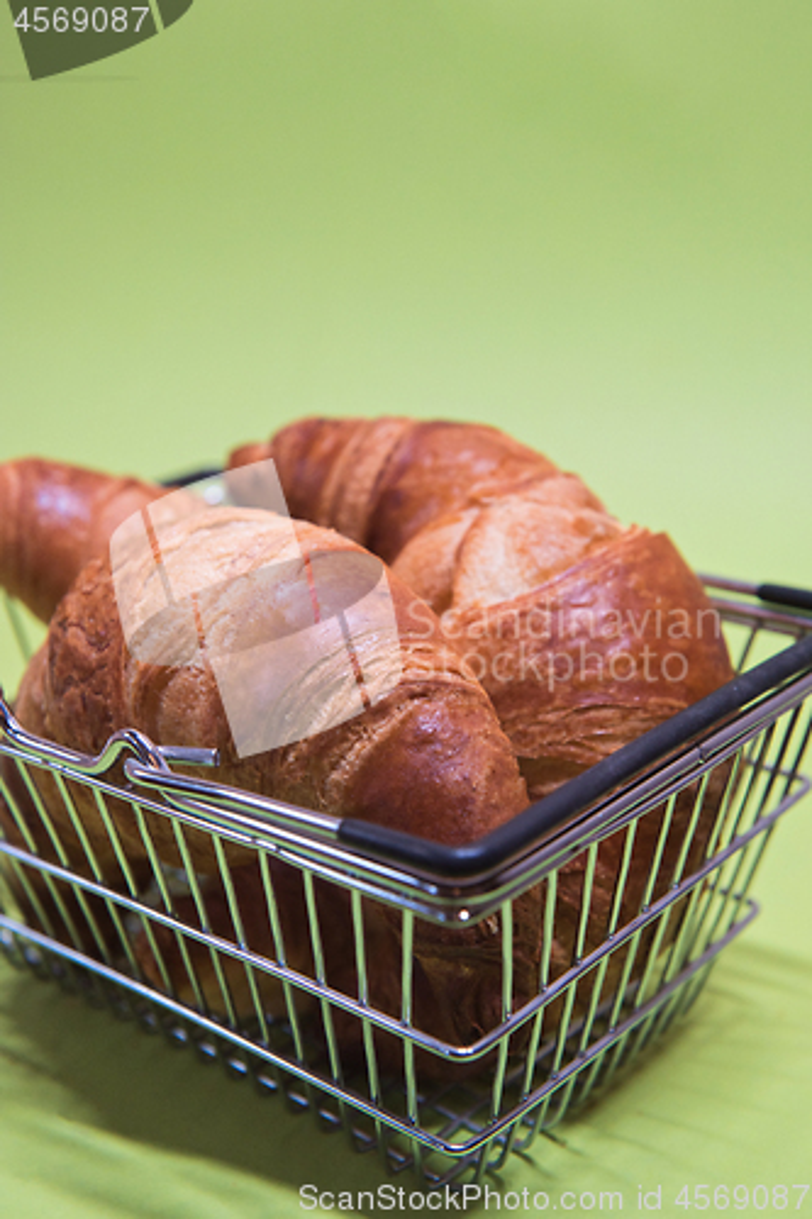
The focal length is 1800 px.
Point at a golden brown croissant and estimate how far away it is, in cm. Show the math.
Location: (527, 605)
Endpoints: (376, 420), (708, 835)
Size in pixels = √((708 − 376)² + (835 − 420)²) = 531 px
True size ≈ 12.0 cm
Depth = focal length × true size ÷ size in pixels = 1800 × 12.0 ÷ 531 = 40.7 cm
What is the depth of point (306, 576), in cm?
36.9
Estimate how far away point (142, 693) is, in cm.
37.0
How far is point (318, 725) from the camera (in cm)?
35.6
